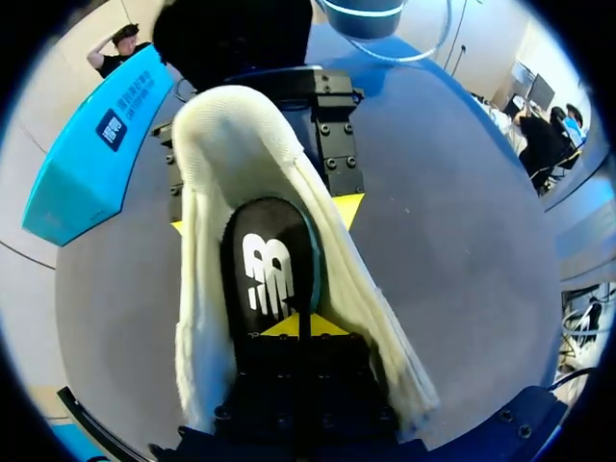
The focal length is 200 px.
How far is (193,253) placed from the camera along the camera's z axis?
77mm

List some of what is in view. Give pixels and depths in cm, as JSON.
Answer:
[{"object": "insole", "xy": [271, 274], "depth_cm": 10.4}]

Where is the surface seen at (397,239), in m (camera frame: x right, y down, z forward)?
(0.076, 0.003, 0.159)

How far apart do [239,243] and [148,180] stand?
211mm

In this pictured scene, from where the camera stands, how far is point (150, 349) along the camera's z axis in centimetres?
13.6

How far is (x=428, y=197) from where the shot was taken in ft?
0.557

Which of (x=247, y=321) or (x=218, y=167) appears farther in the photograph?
(x=247, y=321)

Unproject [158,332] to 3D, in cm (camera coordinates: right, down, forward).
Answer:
(-14.4, 9.4, 14.3)

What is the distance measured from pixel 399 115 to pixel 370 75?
0.113 metres

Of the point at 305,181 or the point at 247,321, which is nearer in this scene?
the point at 305,181

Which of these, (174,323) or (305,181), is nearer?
(305,181)

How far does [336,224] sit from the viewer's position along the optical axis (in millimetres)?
79

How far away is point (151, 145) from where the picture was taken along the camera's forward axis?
0.745 ft

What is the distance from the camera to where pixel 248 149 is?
7.6 centimetres

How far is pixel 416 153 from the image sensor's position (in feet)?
0.615

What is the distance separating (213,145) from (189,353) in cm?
8.3

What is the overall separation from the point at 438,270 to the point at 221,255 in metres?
0.168

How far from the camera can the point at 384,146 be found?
0.627 ft
